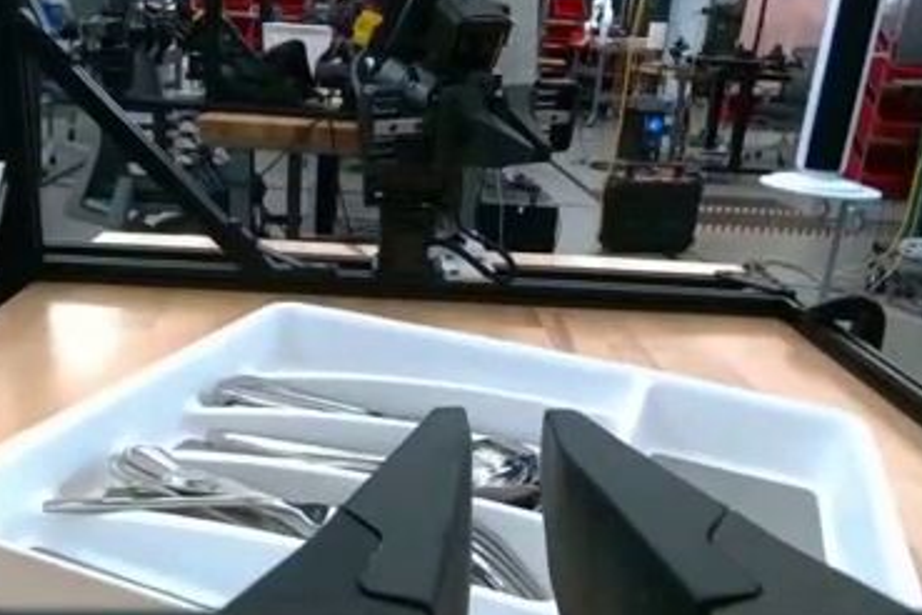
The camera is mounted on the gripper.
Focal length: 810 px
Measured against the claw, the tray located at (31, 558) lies left.
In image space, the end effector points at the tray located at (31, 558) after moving down.
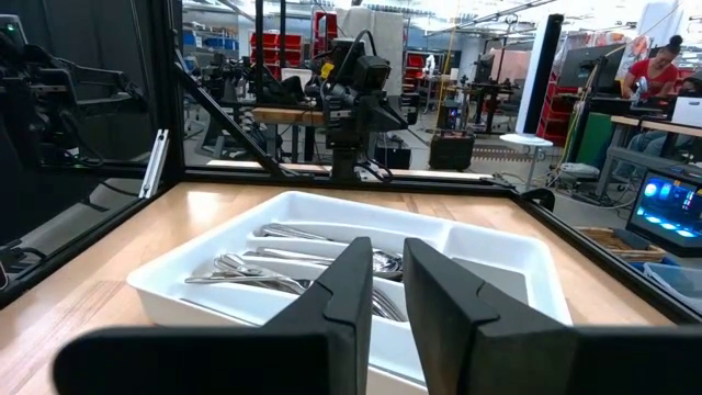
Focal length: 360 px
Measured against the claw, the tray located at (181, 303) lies left.
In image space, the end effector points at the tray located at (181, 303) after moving down.
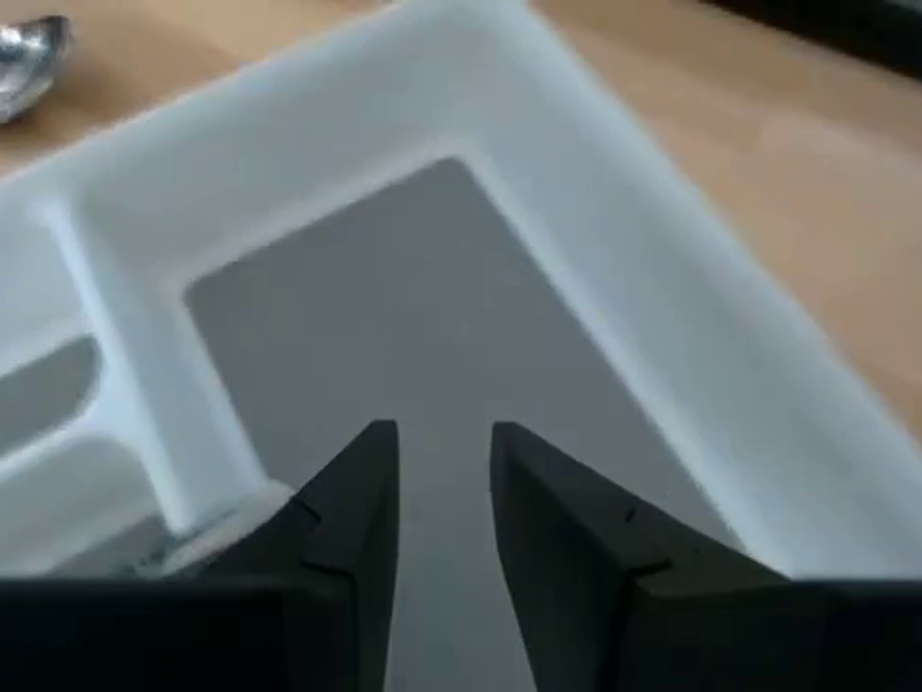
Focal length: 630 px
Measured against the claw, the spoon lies left.
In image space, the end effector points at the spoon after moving up.
